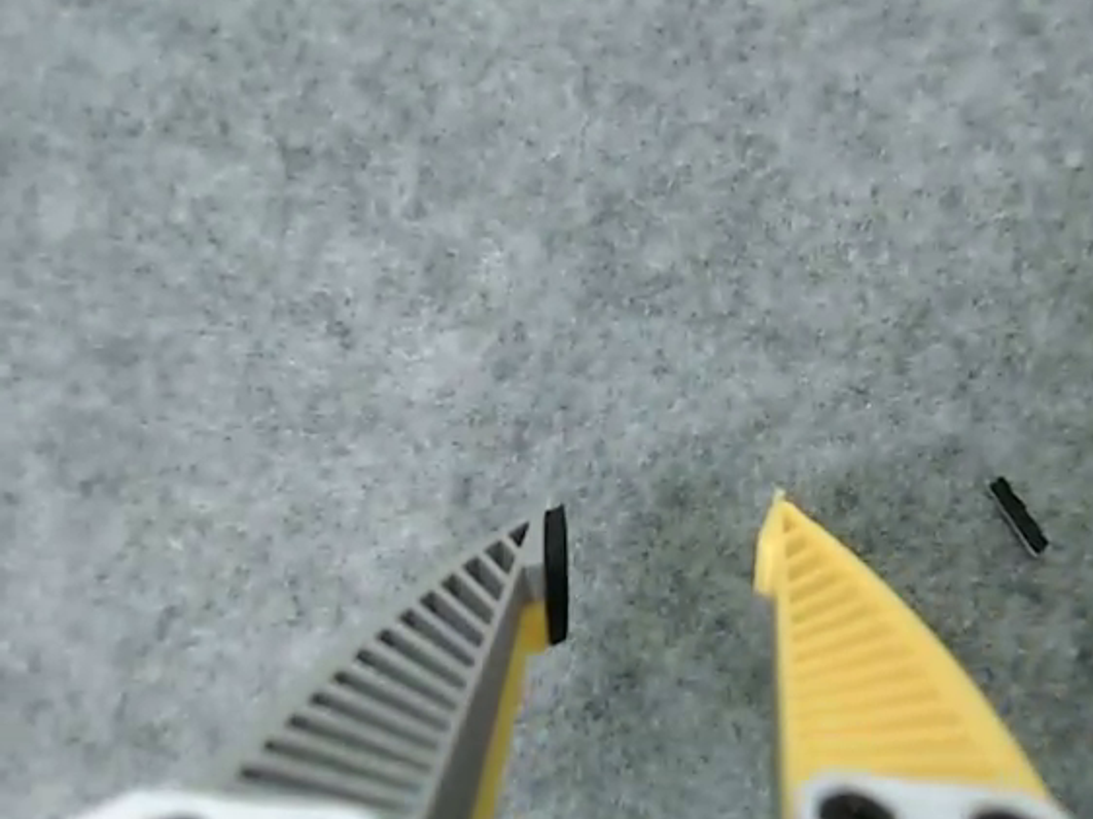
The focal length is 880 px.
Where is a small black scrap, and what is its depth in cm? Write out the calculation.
Location: (1016, 516)
Edges: (993, 479), (1041, 552)
Span in pixels = sqrt((1041 - 993)^2 + (552 - 479)^2) = 87 px
True span: about 1.4 cm
Depth = focal length * true span / span in pixels = 880 * 1.4 / 87 = 14.2 cm
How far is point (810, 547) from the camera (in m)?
0.119
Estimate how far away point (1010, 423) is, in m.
0.144
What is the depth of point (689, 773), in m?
0.145
